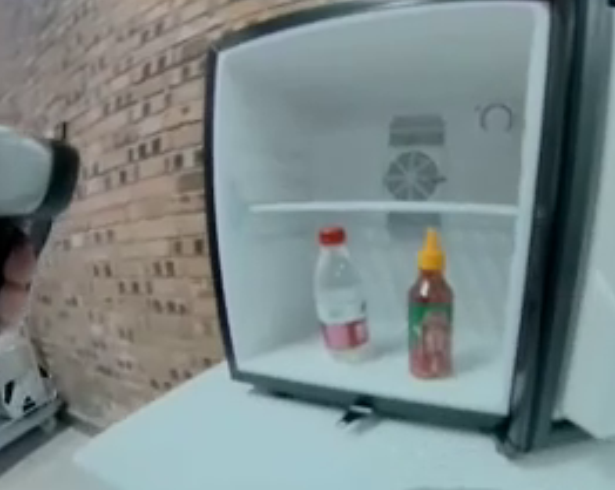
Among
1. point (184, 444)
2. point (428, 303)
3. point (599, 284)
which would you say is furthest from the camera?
point (184, 444)

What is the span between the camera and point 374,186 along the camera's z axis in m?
0.597

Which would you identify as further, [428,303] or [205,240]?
[205,240]

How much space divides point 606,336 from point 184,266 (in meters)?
1.144

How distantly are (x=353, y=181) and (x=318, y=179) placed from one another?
66 millimetres

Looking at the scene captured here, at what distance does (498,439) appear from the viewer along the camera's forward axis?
11.70 inches

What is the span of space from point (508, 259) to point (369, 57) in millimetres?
333

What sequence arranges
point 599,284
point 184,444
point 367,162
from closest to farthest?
point 599,284
point 184,444
point 367,162

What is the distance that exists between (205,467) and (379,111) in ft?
1.816

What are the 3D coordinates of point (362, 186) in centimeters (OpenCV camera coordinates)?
(8.6, -9.7, 60.9)

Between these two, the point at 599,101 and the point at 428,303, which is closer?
the point at 599,101

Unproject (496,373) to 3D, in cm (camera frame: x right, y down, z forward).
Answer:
(22.8, 15.4, 37.8)

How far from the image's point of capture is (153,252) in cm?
125.2

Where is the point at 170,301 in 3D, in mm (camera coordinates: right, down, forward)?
(-452, 162, 1239)

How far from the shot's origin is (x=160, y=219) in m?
1.210

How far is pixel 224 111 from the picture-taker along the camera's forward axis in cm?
49.5

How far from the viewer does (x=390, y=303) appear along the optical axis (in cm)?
59.5

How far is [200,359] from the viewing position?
1202 mm

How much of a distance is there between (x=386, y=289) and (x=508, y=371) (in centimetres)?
30.9

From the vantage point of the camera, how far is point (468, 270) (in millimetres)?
514

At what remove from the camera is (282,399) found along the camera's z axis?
504mm

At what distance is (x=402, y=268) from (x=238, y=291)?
25.5 centimetres

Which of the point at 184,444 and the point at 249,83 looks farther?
the point at 249,83
